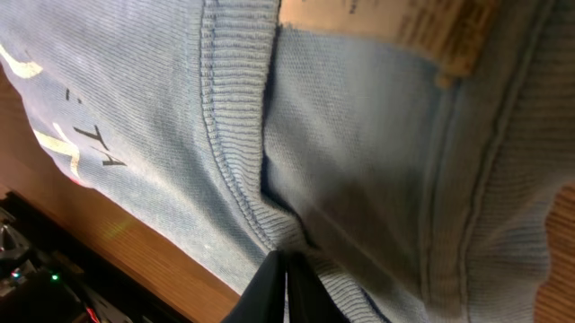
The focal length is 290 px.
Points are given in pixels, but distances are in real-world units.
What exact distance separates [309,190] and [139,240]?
211 millimetres

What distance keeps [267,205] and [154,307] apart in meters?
0.265

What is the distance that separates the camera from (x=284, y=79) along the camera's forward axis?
6.8cm

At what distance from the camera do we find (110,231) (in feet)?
0.863

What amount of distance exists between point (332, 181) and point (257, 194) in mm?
24

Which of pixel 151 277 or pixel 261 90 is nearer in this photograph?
pixel 261 90

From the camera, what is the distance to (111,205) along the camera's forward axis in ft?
0.764

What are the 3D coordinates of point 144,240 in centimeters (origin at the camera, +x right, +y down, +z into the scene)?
(-11.4, 6.5, 23.5)

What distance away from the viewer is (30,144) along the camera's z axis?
255 millimetres

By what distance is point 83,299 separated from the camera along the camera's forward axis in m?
0.309

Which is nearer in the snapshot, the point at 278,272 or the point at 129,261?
the point at 278,272

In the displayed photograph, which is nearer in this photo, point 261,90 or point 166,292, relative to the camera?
point 261,90

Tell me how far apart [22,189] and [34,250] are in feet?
0.245

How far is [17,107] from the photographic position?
23.0cm

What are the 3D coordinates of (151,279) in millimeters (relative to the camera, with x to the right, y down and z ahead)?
(-125, 112, 272)

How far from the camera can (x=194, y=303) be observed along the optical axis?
0.810ft

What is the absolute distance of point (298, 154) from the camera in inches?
3.05
